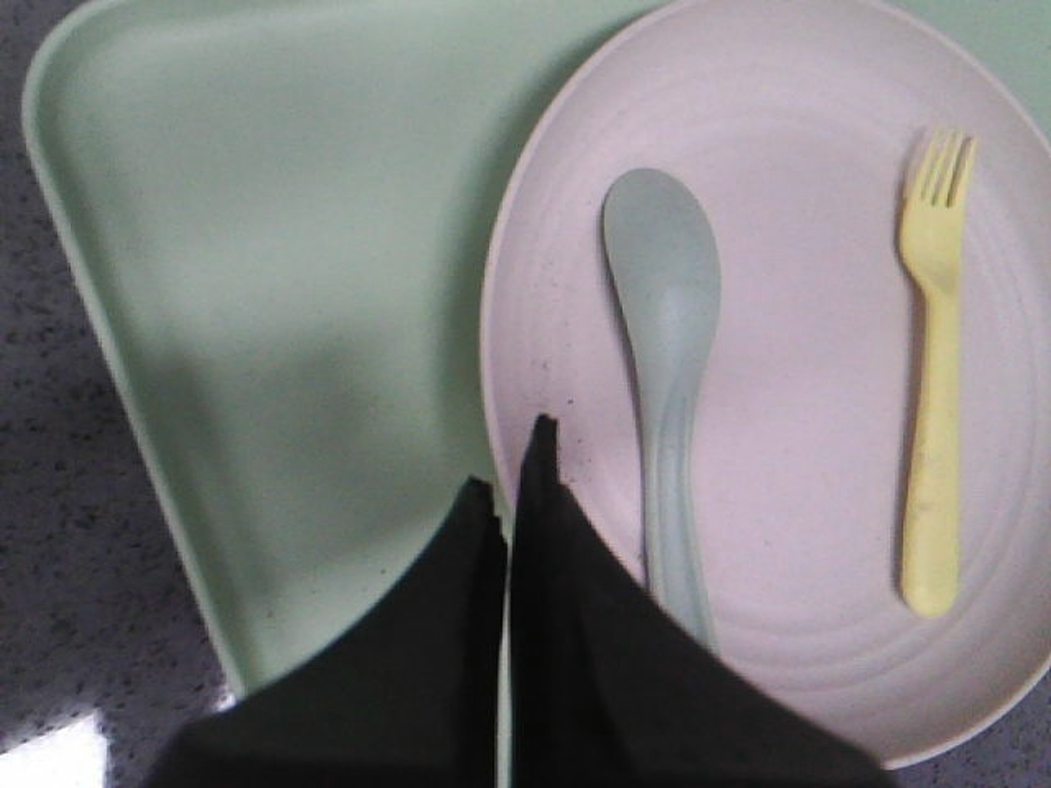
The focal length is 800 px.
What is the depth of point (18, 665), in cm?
17.9
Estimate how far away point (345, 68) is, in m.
0.22
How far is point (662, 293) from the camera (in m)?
0.23
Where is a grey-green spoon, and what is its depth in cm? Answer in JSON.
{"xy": [662, 253], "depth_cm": 22.7}
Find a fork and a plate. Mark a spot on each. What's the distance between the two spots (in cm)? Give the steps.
Fork: pixel (936, 196), depth ≈ 28.2 cm
Plate: pixel (790, 110), depth ≈ 26.4 cm
Gap in the image plane ≈ 6.1 cm
Depth gap = 28.2 - 26.4 = 1.8 cm
Distance = √(gap in the image plane² + depth gap²) = √(6.1² + 1.8²) = 6.4 cm
